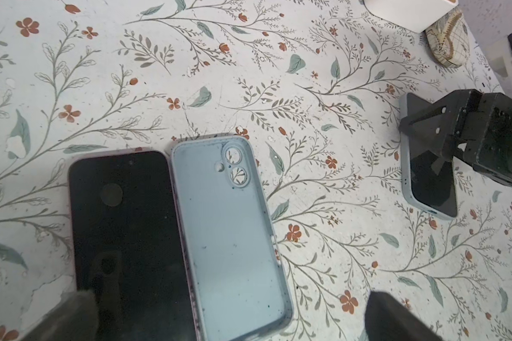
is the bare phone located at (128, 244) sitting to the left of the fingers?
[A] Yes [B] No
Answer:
[A] Yes
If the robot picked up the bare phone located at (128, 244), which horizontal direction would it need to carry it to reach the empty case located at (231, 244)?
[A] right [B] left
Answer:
[A] right
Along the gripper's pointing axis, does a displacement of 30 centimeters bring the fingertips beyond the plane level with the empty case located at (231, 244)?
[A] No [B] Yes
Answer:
[B] Yes
